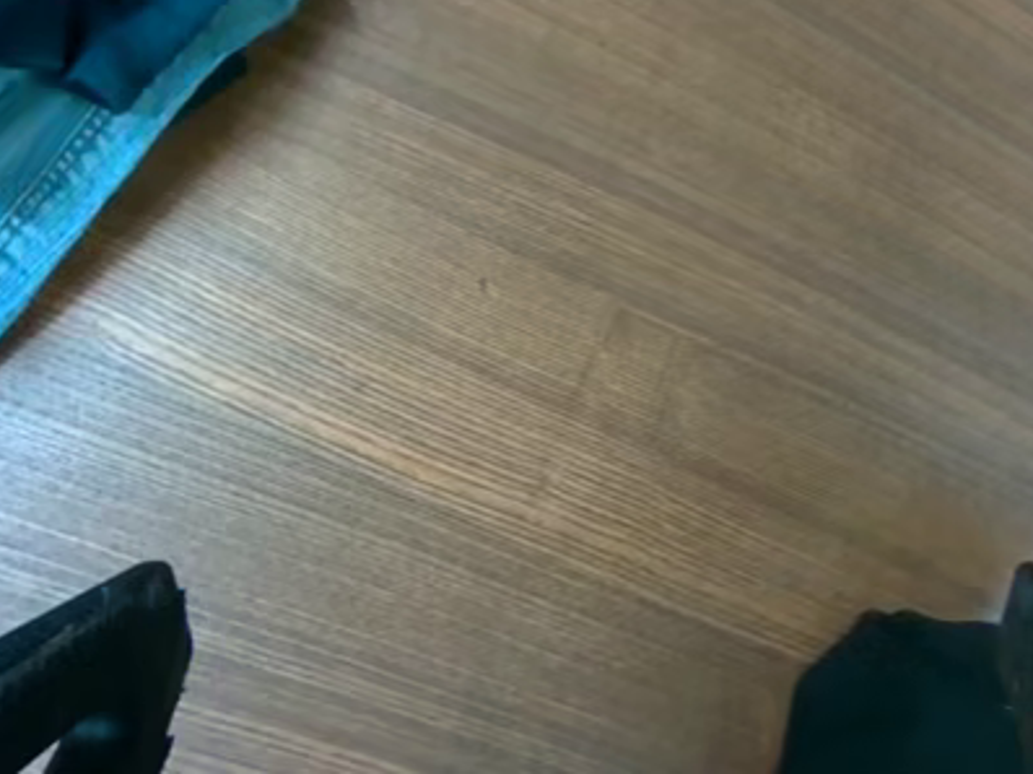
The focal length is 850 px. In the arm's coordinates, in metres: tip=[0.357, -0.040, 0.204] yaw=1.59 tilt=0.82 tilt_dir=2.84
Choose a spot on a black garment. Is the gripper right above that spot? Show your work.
Black garment: at (896, 707)
Going straight down, the gripper lands at: (393, 586)
Offset right in the image ≈ 0.195 m
Offset up in the image ≈ -0.046 m
Image right, in the arm's axes = (cos(yaw), sin(yaw)) = (cos(1.59), sin(1.59)) = (-0.019, 1.000)
Image up, in the arm's axes = (-sin(yaw), cos(yaw)) = (-1.000, -0.019)
Move = offset right · image right + offset up · image up = 0.195 · (-0.019, 1.000) + (-0.046) · (-1.000, -0.019) = (0.042, 0.196) m
Target = tip + move = (0.357, -0.040) + (0.042, 0.196) = (0.399, 0.156) m
Length of the move = √(0.042² + 0.196²) = 0.200 m
Lined up (within 0.02 m)? 0.200 ≥ 0.02, so no
